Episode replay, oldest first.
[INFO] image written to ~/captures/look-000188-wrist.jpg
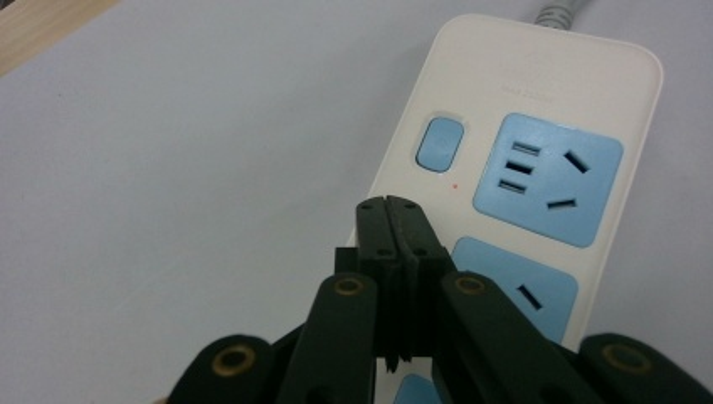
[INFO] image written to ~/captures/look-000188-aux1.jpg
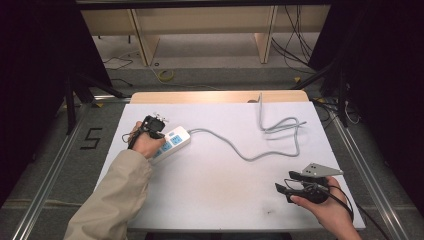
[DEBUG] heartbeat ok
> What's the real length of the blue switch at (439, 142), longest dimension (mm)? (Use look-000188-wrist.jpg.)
At its longest, the blue switch at (439, 142) measures roughly 18 millimeters.
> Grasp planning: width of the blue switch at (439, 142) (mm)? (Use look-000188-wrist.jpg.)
The breadth of the blue switch at (439, 142) is about 12 millimeters.
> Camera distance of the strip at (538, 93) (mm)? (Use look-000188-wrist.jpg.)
Relative to the camera, the strip at (538, 93) sits at a depth of 114 millimeters.
